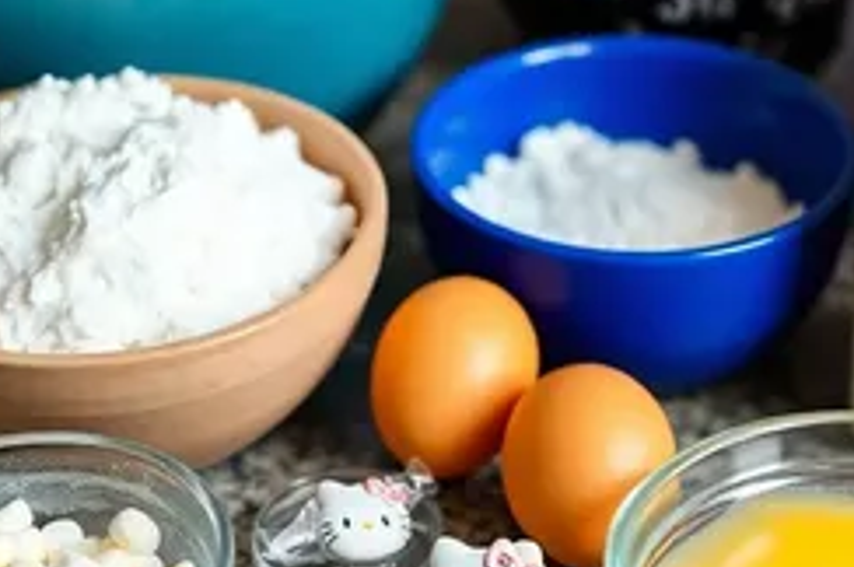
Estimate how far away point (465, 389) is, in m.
0.845
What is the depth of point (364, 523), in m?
0.799
